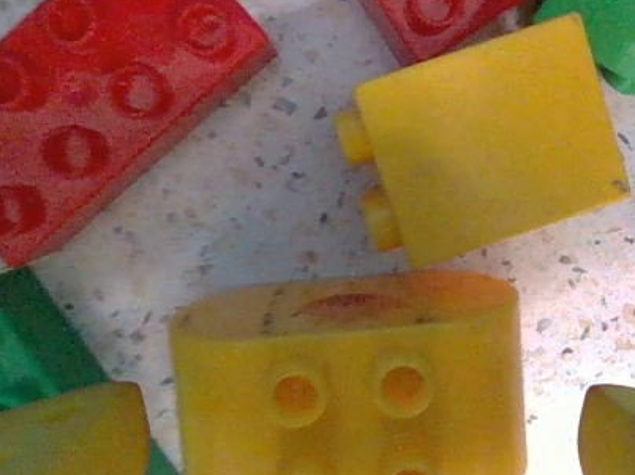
Is the yellow brick near (x=490, y=138)'s width under 1.6 cm?

No.

The red lego near (x=139, y=43) is how far from the yellow lego near (x=340, y=398), in centimeters? Reply in plain English.

Roughly 6.9 cm.

